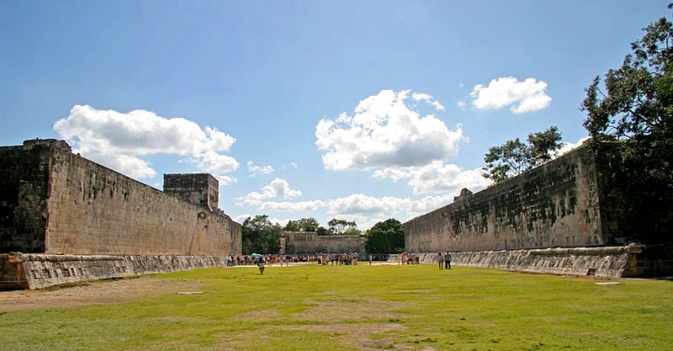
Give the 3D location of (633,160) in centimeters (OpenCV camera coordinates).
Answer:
(796, -41, 1359)

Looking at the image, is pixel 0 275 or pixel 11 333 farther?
pixel 0 275

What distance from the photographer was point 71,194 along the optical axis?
15.6m

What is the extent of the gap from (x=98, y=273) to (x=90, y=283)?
1.59 metres

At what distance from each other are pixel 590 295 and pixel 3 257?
12612mm

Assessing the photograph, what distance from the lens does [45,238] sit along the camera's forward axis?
1412cm

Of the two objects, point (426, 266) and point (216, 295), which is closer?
point (216, 295)

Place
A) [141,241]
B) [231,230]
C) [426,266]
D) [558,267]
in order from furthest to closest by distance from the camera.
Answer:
[231,230] → [426,266] → [141,241] → [558,267]

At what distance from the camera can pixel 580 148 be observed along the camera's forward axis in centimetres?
1553

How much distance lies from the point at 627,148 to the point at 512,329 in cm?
1019

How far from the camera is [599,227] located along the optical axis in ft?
47.7

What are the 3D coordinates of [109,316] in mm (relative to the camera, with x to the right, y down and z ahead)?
(-3334, 2078, 7465)

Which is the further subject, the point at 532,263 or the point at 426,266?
the point at 426,266

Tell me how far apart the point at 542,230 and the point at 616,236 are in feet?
14.9

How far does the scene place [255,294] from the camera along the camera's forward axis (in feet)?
37.8

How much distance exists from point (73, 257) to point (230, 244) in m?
31.0

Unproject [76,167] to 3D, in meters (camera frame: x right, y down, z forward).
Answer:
(-8.21, -0.24, 16.00)

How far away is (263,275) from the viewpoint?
2155 centimetres

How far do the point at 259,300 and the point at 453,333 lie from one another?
5134mm

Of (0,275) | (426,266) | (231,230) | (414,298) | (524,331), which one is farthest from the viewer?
(231,230)

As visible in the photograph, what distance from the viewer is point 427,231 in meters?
41.0

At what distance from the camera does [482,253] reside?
2522cm

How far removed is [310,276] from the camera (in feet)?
66.0
